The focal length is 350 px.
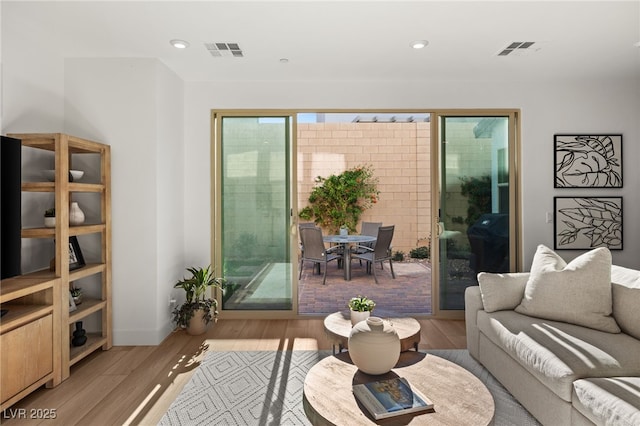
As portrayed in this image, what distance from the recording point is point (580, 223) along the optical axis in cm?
385

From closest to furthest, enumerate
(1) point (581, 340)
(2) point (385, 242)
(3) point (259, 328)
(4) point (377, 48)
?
(1) point (581, 340) → (4) point (377, 48) → (3) point (259, 328) → (2) point (385, 242)

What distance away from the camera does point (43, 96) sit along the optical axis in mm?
2988

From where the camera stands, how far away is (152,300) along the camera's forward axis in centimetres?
325

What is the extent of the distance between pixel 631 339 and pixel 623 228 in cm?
234

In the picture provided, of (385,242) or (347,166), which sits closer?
(385,242)

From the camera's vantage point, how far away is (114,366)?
2.83 metres

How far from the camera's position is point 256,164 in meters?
3.96

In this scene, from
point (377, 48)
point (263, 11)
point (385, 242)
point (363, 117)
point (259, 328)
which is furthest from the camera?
point (363, 117)

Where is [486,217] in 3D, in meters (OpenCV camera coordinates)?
(1.86, 0.05, 3.95)

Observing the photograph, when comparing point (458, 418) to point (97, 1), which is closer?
point (458, 418)

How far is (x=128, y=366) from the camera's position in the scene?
9.27 feet

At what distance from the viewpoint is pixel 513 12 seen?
250 cm

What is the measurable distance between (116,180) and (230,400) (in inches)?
86.3

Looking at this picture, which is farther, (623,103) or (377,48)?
(623,103)

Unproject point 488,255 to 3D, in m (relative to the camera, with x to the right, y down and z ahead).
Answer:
(1.89, 0.48, 3.96)

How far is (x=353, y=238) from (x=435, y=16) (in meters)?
3.77

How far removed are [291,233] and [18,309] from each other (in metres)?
2.36

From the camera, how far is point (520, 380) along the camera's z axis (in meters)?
2.18

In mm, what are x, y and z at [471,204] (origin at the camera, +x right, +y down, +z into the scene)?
(1690, -95, 3943)

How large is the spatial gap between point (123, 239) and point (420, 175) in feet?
19.4

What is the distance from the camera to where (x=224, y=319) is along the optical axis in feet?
12.9

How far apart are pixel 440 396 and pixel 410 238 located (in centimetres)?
608
